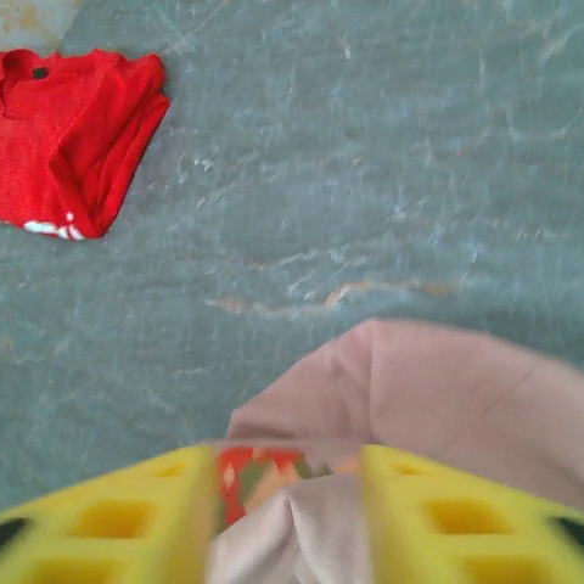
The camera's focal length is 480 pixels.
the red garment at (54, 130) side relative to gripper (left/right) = left
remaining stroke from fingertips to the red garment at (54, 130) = 0.35m
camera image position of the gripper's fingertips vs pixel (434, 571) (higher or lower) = higher
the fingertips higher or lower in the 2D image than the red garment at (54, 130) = lower
